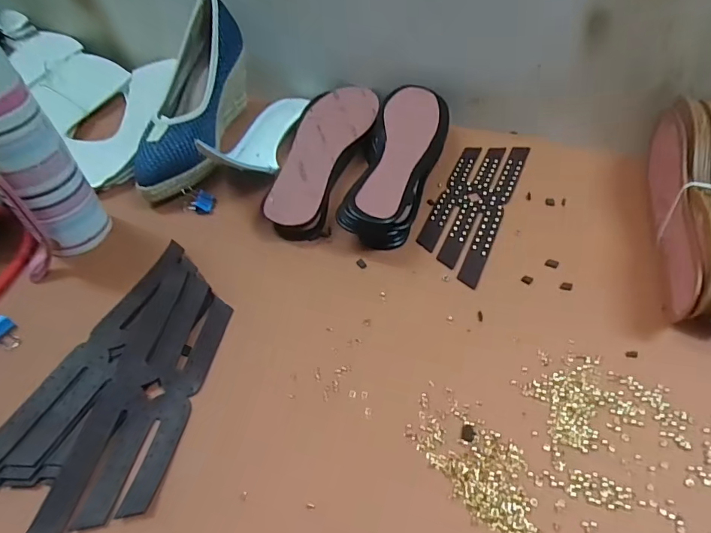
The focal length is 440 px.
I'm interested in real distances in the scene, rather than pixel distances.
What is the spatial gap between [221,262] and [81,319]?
0.501ft

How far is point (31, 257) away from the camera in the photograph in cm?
42.0

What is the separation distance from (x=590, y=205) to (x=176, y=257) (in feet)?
1.375

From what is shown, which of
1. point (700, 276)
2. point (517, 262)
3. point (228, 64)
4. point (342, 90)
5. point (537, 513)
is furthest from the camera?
point (342, 90)

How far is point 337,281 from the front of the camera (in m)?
0.409

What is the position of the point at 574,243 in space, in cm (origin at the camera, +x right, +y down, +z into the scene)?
(21.4, -2.2, 42.9)

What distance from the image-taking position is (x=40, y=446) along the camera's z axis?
308 mm

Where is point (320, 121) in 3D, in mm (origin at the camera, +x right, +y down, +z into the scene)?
(-40, -167, 515)

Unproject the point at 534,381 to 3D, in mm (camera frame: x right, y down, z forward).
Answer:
(139, 90, 339)

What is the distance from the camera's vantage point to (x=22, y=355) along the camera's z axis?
0.381 meters

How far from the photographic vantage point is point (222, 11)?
19.49 inches

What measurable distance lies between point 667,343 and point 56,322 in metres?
0.533

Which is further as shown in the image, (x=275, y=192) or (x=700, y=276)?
(x=275, y=192)

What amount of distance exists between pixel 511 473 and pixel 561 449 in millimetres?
42

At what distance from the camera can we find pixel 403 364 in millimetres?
352

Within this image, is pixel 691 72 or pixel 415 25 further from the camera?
pixel 415 25

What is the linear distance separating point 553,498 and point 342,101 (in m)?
0.459

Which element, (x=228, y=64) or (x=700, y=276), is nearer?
(x=700, y=276)

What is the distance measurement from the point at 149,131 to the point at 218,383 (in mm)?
272

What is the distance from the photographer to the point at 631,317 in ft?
1.220

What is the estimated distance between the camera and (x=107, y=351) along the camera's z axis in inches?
13.87

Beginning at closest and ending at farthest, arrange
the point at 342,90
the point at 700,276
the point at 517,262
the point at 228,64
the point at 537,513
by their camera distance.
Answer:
the point at 537,513, the point at 700,276, the point at 517,262, the point at 228,64, the point at 342,90

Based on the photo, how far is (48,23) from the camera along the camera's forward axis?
61.4 cm
